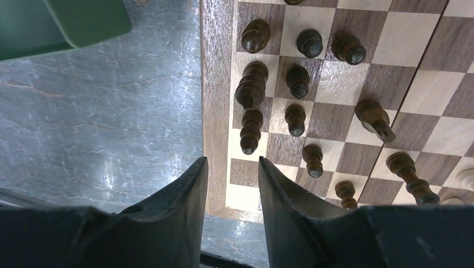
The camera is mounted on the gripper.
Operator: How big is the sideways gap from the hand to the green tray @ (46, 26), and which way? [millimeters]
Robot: left 157 millimetres
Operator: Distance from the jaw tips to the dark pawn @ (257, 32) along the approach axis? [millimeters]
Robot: 41 millimetres
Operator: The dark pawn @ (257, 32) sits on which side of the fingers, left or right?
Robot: right
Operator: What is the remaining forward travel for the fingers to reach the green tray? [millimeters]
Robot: 119 millimetres
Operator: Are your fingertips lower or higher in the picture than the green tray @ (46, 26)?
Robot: lower
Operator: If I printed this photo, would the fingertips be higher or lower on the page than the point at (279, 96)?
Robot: lower
